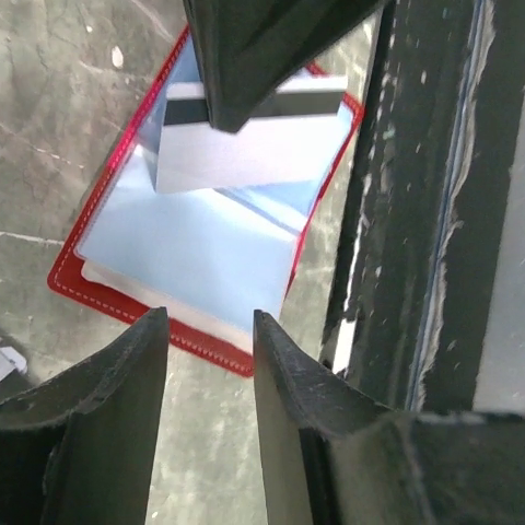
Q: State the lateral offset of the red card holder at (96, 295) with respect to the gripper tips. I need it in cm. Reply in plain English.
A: Just about 5.2 cm left.
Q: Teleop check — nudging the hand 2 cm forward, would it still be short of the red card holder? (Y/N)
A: Y
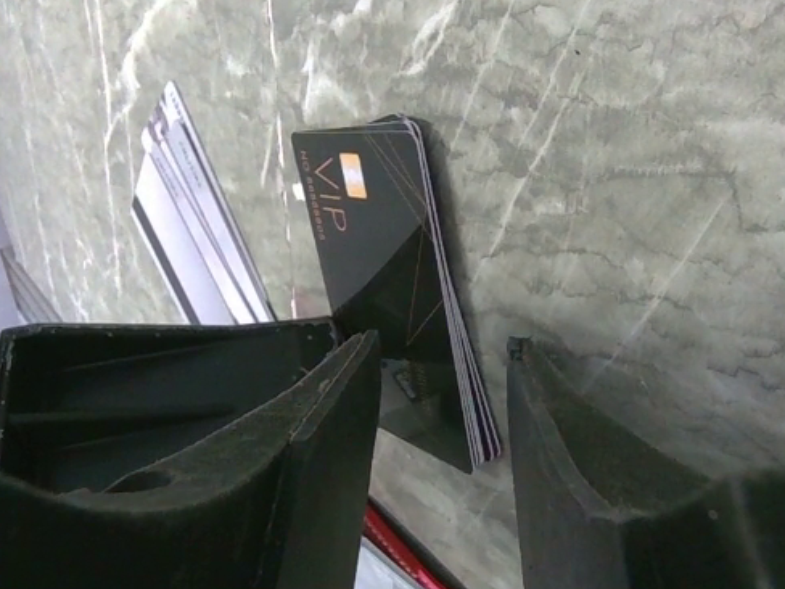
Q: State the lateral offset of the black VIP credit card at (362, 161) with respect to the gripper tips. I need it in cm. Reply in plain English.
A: Just about 1.9 cm left.
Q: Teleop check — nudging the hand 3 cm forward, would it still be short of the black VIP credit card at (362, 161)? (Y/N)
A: Y
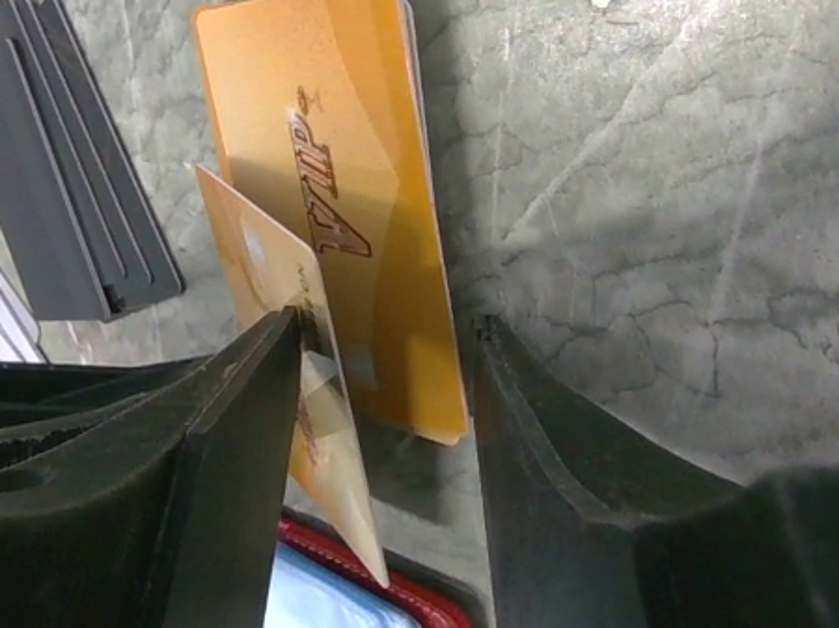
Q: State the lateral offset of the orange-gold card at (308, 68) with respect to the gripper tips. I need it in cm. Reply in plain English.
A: Just about 1.4 cm left.
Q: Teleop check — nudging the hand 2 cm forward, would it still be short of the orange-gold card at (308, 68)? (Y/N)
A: Y
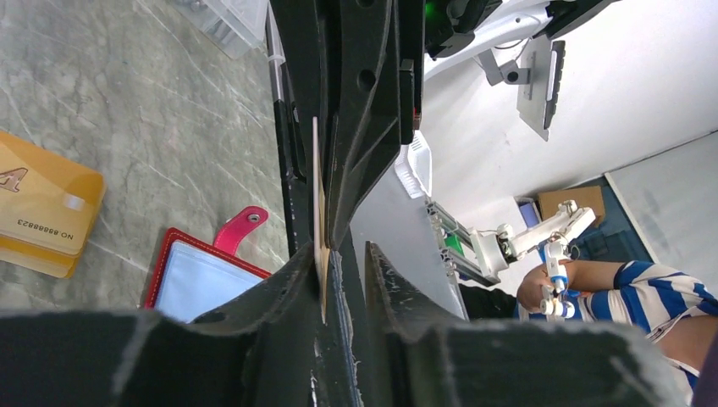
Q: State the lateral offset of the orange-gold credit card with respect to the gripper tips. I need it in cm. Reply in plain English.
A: Just about 16.7 cm left.
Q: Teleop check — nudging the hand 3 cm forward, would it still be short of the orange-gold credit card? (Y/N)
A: Y
